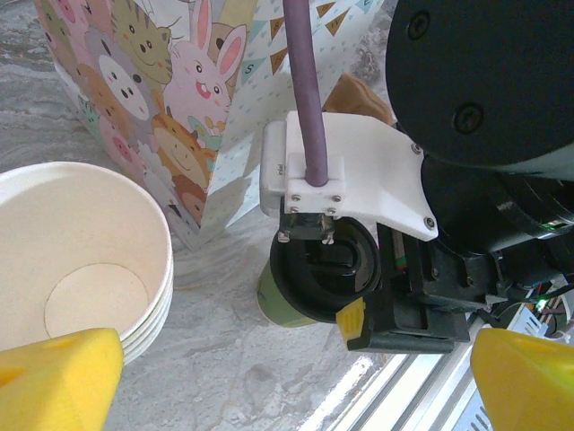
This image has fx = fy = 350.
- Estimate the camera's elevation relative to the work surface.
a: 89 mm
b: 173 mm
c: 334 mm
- c: 334 mm
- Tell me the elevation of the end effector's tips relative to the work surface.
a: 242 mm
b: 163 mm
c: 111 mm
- a: 242 mm
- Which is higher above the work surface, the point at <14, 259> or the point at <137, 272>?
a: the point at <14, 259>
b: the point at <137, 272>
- a: the point at <14, 259>
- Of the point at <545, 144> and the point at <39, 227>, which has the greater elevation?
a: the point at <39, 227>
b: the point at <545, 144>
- b: the point at <545, 144>
